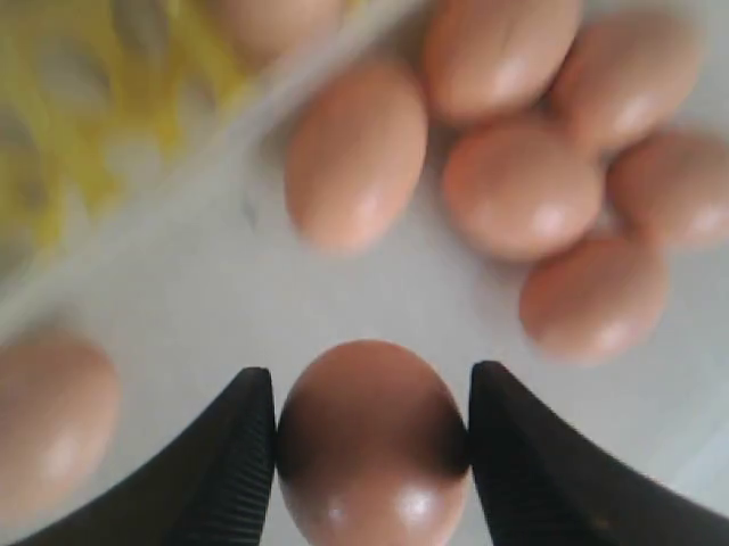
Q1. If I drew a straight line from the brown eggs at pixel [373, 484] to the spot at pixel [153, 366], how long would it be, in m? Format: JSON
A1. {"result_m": 0.12}

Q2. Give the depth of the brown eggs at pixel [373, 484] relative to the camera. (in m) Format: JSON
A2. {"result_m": 0.11}

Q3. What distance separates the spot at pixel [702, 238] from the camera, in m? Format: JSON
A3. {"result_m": 0.21}

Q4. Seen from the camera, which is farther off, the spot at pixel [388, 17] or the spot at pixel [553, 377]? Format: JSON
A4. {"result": "spot at pixel [553, 377]"}

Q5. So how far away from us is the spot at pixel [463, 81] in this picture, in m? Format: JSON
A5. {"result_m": 0.18}

